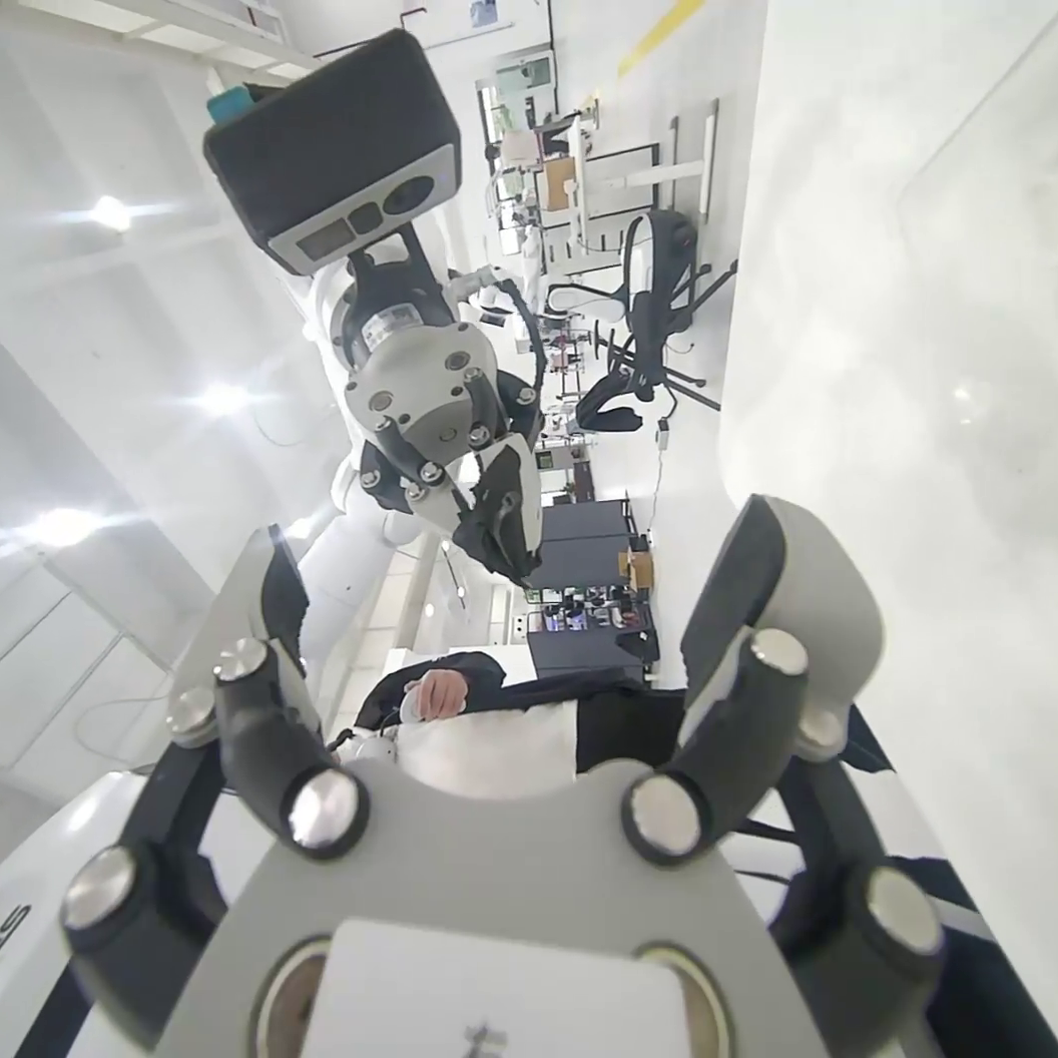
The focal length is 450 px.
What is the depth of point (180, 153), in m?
4.50
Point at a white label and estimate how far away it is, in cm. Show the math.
Pixel: (401, 990)
Edges: (320, 988), (680, 988)
Span in pixels = 680 - 320 = 360 px
Actual span: about 3.6 cm
Distance from the camera = focal length * actual span / span in pixels = 450 * 3.6 / 360 = 4.5 cm
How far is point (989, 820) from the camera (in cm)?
19.0
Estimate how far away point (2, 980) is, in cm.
24.4
